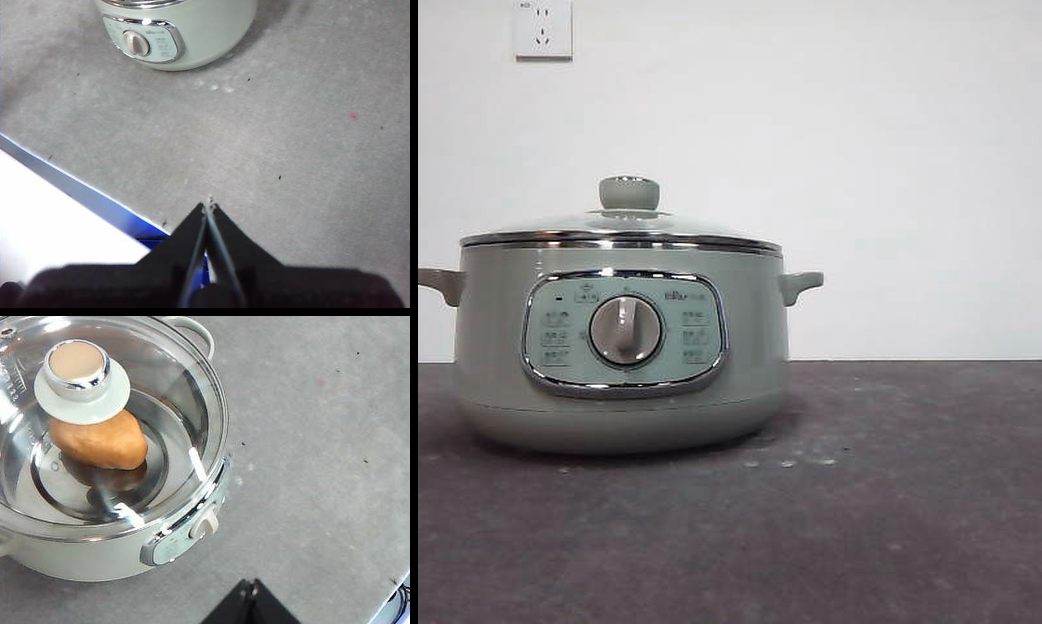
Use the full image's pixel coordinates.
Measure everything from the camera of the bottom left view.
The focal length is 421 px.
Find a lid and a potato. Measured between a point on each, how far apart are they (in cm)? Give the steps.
Lid: at (86, 415), depth ≈ 32.6 cm
Potato: at (99, 439), depth ≈ 38.9 cm
Difference in the image plane ≈ 1.5 cm
Depth difference = 38.9 - 32.6 = 6.3 cm
Distance = √(difference in the image plane² + depth difference²) = √(1.5² + 6.3²) = 6.5 cm
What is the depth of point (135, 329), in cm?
41.2
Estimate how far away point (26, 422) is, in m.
0.419
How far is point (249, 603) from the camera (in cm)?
11.1
